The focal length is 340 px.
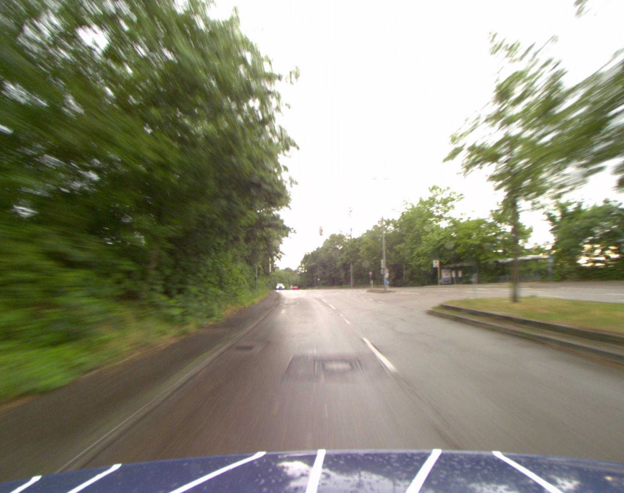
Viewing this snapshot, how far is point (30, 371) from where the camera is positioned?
4.68m

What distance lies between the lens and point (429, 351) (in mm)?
7770

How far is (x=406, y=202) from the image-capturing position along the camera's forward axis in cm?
5624

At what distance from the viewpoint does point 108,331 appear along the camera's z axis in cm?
632

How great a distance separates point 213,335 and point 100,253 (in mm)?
3515

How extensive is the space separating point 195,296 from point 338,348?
6.08 m

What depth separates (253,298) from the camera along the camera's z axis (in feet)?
71.7

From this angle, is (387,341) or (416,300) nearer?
(387,341)

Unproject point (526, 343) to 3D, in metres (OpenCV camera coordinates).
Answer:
(4.76, 2.14, 7.23)

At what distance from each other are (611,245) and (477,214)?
1969 cm

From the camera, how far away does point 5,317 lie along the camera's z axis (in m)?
5.51

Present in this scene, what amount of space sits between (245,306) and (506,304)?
12265 mm

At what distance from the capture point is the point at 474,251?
45.2m

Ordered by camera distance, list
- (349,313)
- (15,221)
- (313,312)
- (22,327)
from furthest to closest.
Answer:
(349,313), (313,312), (15,221), (22,327)

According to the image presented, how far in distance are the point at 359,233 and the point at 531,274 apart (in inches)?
1744

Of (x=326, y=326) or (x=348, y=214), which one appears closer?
(x=326, y=326)

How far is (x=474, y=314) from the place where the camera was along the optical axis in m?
11.2

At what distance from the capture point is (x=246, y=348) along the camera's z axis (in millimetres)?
8435

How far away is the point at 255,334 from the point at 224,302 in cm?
525

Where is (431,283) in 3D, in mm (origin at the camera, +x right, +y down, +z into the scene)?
(18927, 5934, 52797)

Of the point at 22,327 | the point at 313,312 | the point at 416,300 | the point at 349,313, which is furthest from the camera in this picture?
the point at 416,300

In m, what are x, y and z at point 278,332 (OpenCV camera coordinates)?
(-1.05, 2.78, 10.73)

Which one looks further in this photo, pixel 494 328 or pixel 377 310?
pixel 377 310
